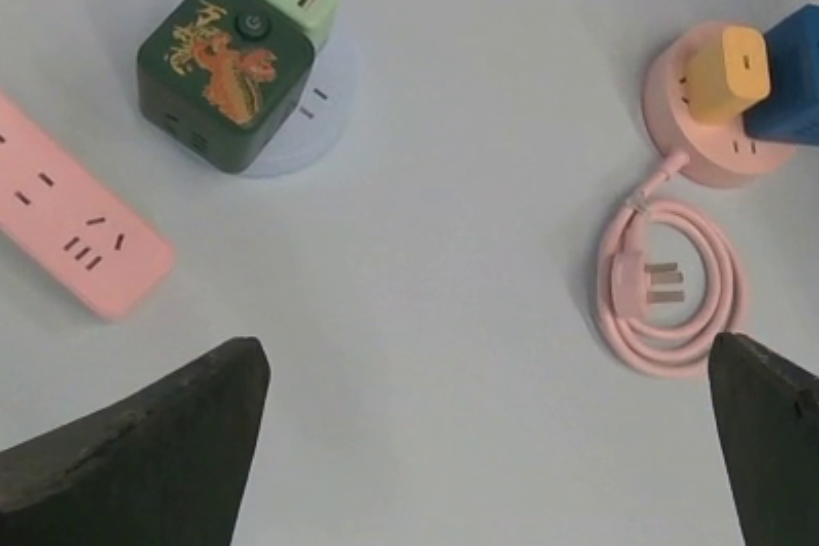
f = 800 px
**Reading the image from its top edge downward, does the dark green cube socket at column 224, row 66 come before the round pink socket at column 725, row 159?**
Yes

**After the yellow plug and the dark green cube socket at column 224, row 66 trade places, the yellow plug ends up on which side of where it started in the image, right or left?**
Left

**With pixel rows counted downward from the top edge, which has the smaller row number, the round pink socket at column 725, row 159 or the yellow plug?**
The yellow plug

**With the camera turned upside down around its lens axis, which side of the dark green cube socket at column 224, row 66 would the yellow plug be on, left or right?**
Left

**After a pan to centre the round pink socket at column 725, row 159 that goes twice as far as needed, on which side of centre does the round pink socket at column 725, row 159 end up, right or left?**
Left

